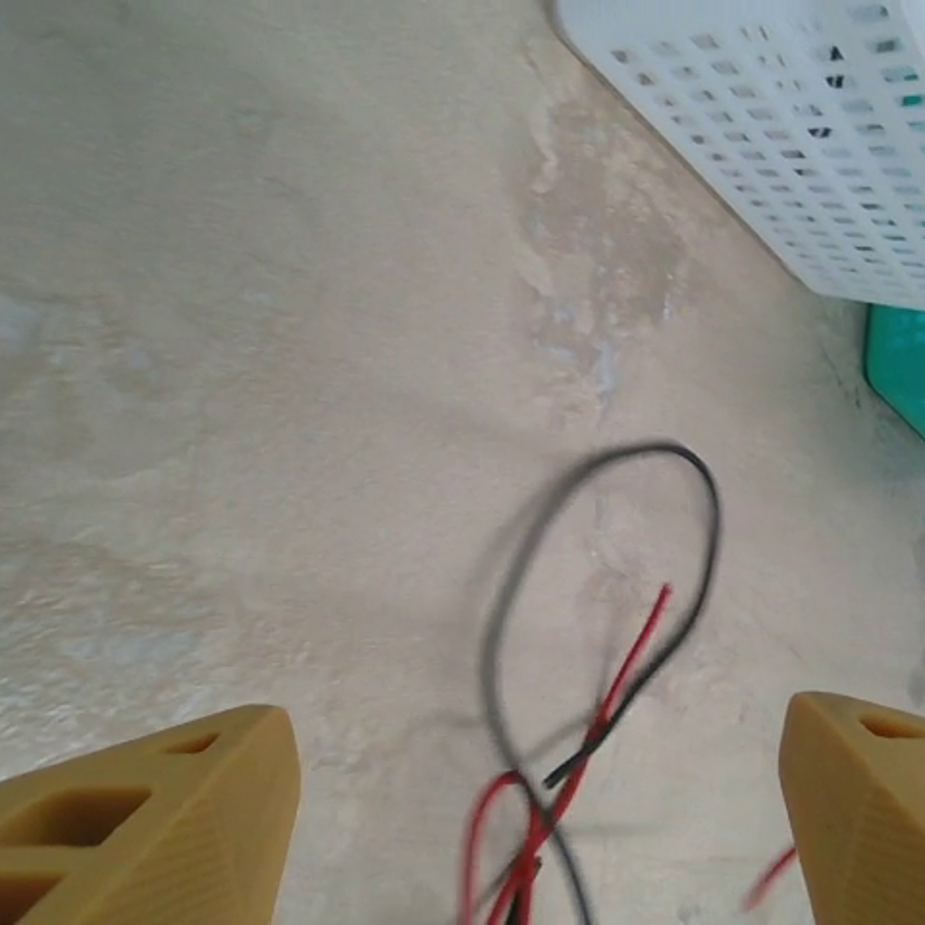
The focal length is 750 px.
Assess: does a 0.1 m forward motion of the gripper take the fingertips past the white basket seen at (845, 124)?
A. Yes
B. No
B
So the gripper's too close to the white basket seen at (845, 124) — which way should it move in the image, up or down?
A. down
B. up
A
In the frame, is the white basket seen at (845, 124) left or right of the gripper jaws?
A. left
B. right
B
